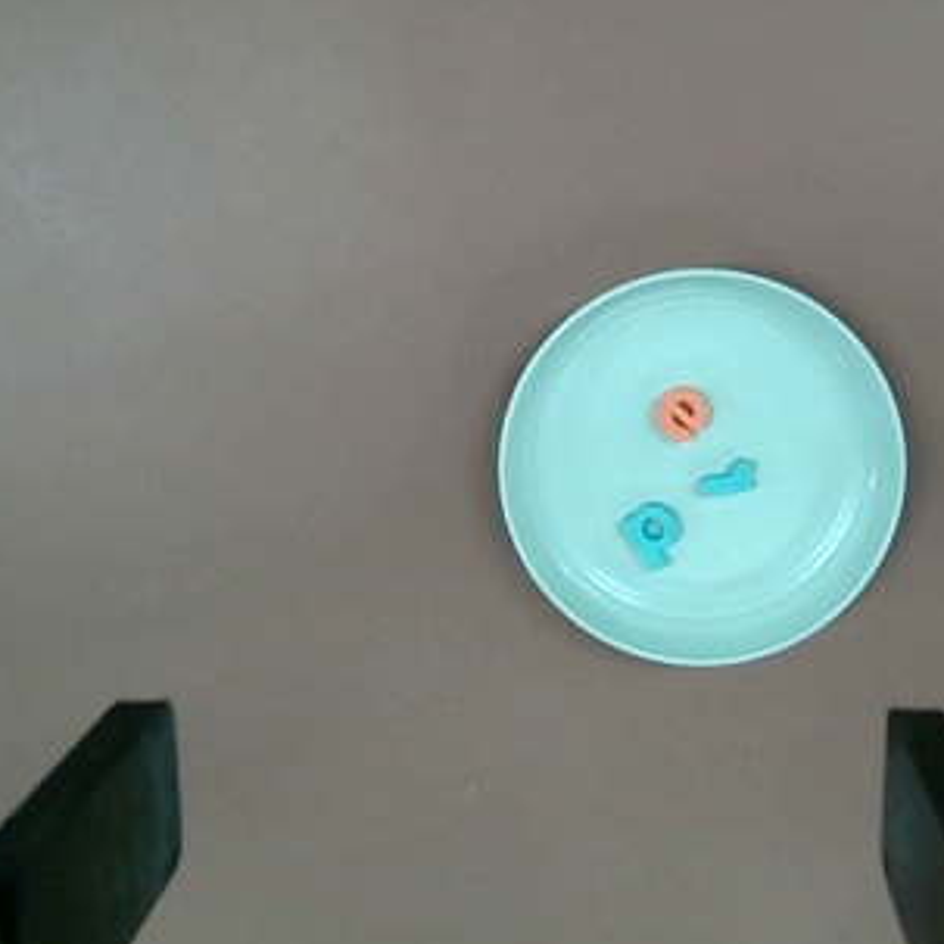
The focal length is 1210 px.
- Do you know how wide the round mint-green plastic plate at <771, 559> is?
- 200 mm.
